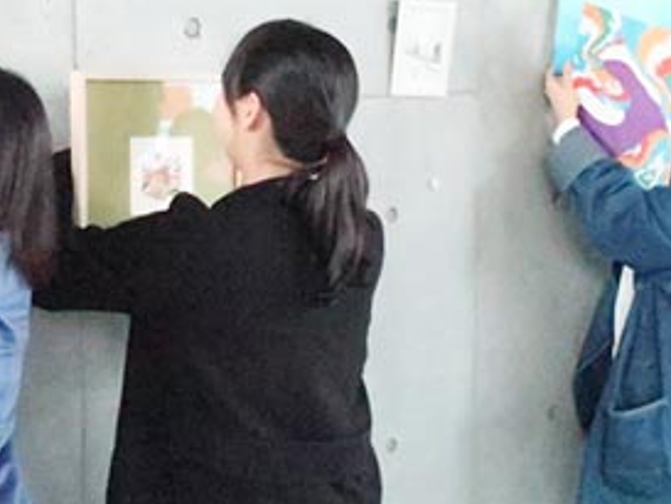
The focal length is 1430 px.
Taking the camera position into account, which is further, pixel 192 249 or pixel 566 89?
pixel 566 89

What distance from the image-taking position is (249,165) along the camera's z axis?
1.81m

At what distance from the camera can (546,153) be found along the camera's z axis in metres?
2.63

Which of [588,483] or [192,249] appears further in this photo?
[588,483]

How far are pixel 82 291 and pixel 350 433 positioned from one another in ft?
1.30

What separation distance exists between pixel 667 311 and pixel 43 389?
1.15 m

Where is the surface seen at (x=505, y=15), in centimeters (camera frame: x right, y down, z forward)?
(29, -40, 252)

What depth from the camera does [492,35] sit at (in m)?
2.51

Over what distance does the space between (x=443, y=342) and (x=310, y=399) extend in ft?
2.38

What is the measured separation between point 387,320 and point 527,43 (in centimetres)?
56

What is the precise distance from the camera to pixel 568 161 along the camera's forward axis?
252 cm

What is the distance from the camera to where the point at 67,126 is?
6.48 feet

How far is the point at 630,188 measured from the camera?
243 cm

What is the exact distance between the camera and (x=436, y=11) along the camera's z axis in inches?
94.0

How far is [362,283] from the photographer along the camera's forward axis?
1.82 meters

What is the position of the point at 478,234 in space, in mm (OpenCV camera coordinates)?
(247, -29, 2533)

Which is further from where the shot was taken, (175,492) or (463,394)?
(463,394)

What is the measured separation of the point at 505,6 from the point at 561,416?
30.4 inches

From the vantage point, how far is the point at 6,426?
1.64 metres

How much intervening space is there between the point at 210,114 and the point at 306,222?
0.40m

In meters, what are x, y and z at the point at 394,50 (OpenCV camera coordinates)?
(0.09, -0.32, 2.35)
